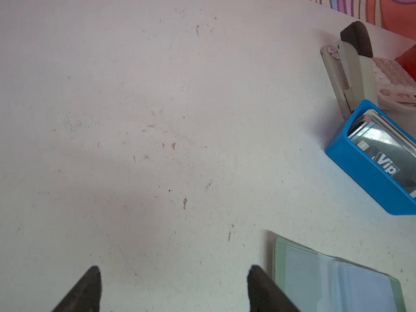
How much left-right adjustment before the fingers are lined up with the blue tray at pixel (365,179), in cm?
right by 25.0
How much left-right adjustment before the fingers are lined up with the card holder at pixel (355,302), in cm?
right by 18.9
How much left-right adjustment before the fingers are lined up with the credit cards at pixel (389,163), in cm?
right by 28.7
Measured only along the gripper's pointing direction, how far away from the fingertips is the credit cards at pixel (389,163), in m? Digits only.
0.194
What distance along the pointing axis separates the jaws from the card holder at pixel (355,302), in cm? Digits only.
7.9
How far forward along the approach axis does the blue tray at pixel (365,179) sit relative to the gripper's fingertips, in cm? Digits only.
18.1
